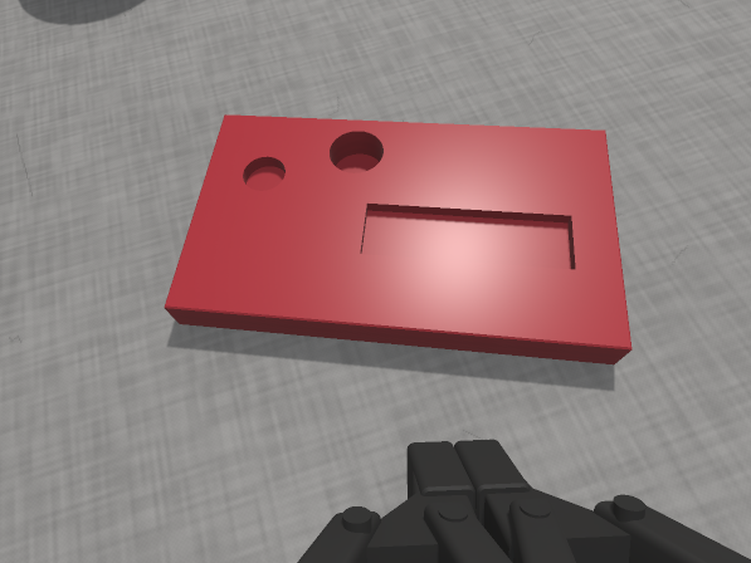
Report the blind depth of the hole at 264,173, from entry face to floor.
0.2in

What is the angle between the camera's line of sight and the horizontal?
62 degrees

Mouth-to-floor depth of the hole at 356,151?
0.5in

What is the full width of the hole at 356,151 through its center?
0.7in

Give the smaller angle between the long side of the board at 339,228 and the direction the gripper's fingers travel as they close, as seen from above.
10 degrees

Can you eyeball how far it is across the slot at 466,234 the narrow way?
0.8in

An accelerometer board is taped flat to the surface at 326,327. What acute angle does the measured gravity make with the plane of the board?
2 degrees

